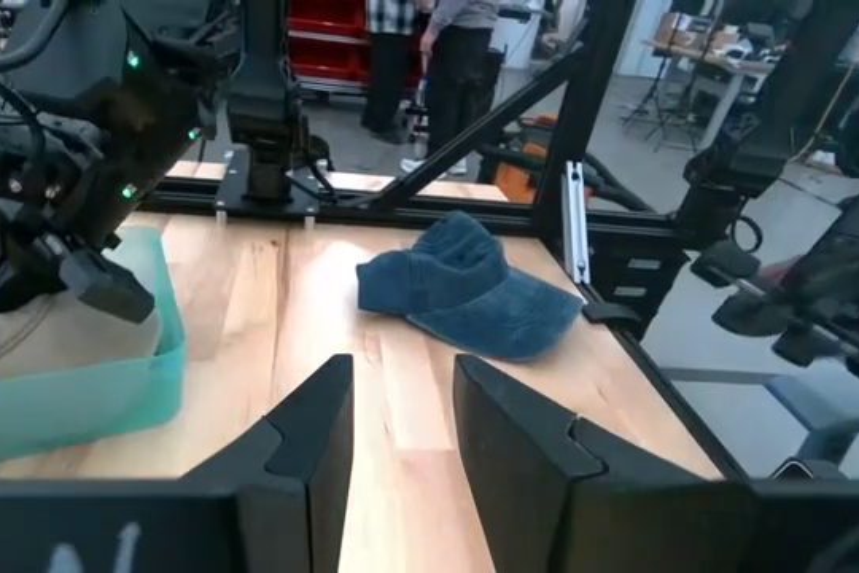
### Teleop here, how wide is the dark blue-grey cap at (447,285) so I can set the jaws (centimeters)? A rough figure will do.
Around 18 cm.

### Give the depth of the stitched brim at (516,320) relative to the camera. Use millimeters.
Around 470 mm.

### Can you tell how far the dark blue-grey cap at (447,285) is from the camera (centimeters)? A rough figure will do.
Around 48 cm.

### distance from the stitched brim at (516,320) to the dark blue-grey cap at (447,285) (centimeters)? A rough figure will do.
Around 7 cm.

